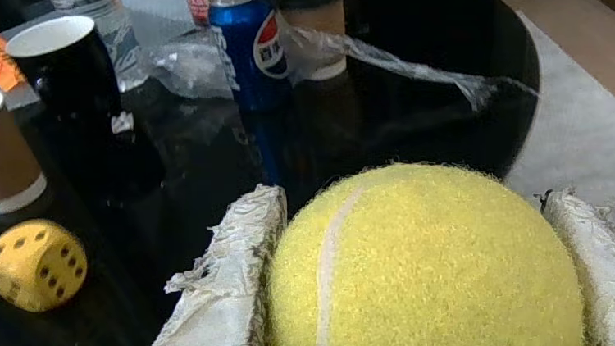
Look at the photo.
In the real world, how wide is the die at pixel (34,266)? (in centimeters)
6.8 centimeters
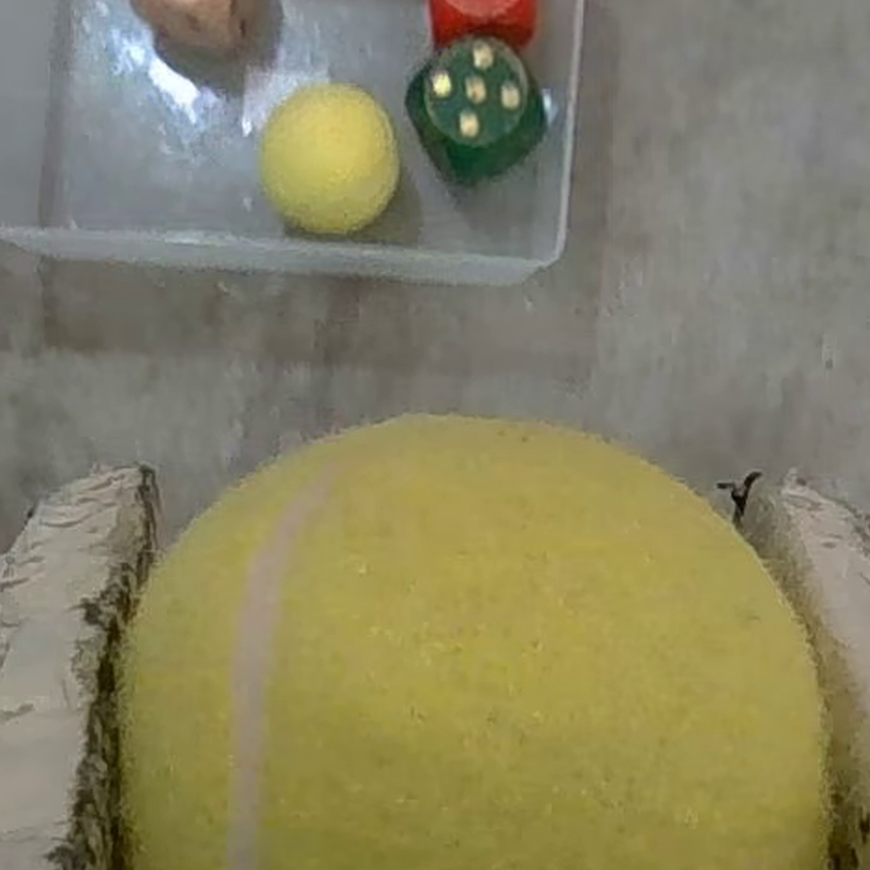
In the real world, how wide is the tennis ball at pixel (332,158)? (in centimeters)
6.1 centimeters
